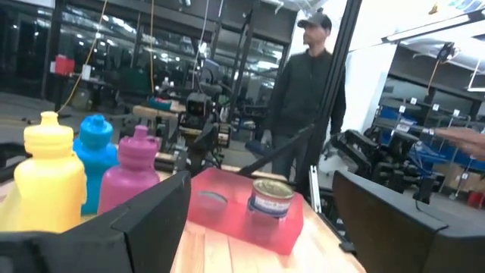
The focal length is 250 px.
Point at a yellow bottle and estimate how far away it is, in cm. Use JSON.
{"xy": [41, 205], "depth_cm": 28.0}
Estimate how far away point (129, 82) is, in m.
4.03
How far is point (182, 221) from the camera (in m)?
0.09
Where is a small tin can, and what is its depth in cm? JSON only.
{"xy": [271, 196], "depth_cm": 46.8}
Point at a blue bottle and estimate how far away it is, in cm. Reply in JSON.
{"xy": [95, 149], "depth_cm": 40.3}
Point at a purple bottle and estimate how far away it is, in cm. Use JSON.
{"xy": [130, 177], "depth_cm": 30.9}
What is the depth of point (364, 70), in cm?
425.4
